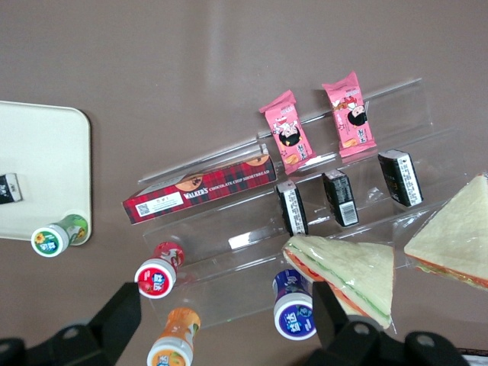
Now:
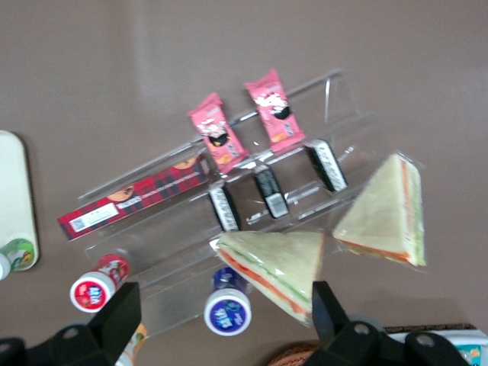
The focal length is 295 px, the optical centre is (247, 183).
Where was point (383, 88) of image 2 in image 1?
[460, 101]
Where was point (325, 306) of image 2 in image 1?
on the gripper
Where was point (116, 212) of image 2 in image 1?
[181, 201]
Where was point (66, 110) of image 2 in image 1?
[134, 92]
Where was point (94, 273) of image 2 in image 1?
[157, 260]
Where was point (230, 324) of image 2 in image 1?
[298, 329]
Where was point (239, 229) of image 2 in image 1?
[305, 232]
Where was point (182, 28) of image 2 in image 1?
[261, 21]
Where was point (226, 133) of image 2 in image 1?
[297, 133]
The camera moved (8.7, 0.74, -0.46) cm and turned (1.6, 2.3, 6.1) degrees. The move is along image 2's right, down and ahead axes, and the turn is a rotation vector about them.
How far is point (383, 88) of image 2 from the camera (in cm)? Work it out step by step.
Match in image 1: (460, 101)
Lens distortion: small
With the camera's turn undone = (460, 101) rotated by (-1.6, -2.3, -6.1) degrees = (432, 91)
Parallax in x = 432 - 383 = 49 px
Pixels from centre = 432 - 247 = 185 px
Depth = (focal length * move right - pixels from centre * move ahead) / parallax = (295 * 8.7 - 185 * (-0.46)) / 49 = (2566.5 - (-85.1)) / 49 = 2651.6 / 49 = 54.1 cm
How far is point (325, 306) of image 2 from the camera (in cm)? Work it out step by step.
Match in image 1: it moves with the camera, so can't triangulate
Depth by eye ~ 11.3 cm
